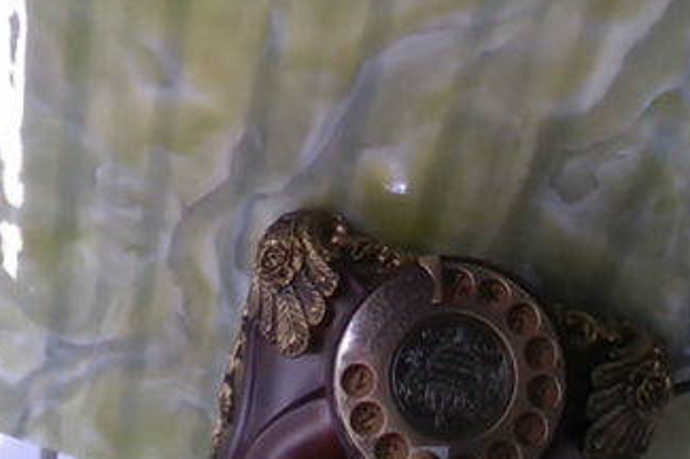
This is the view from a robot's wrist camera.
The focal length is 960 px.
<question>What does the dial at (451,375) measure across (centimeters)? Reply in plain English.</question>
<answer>Edge to edge, the dial at (451,375) spans 8 cm.</answer>
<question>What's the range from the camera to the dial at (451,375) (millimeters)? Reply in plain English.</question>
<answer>From the lens, the dial at (451,375) is about 339 mm away.</answer>
